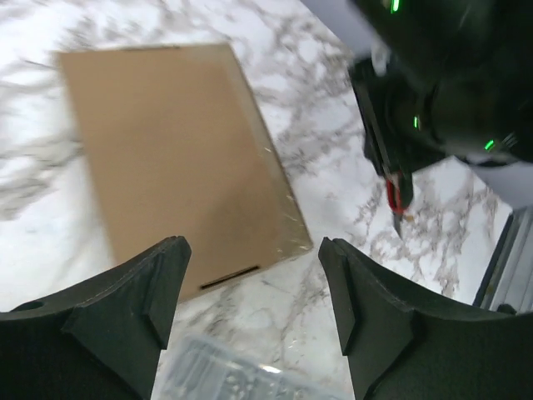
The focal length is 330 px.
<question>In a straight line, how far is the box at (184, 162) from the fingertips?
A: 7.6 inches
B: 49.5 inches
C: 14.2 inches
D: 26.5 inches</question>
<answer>A</answer>
